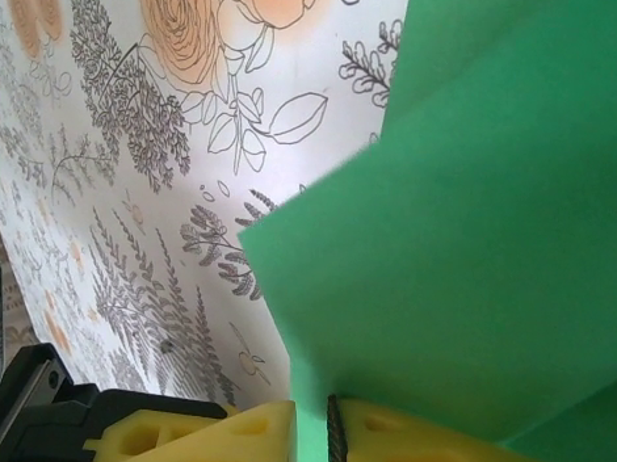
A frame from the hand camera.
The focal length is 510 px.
Q: quick q: point x=28, y=294 under 30 inches from the cam?
A: yes
Q: quick q: point x=235, y=152 under 4 inches from the cam?
A: no
Q: quick q: point x=273, y=130 under 2 inches from the cam?
A: no
Q: quick q: point x=594, y=352 under 6 inches from the cam?
A: yes
Q: quick q: point x=406, y=147 under 1.8 inches from the cam?
A: no
Q: quick q: point x=54, y=362 under 4 inches from the cam?
A: no
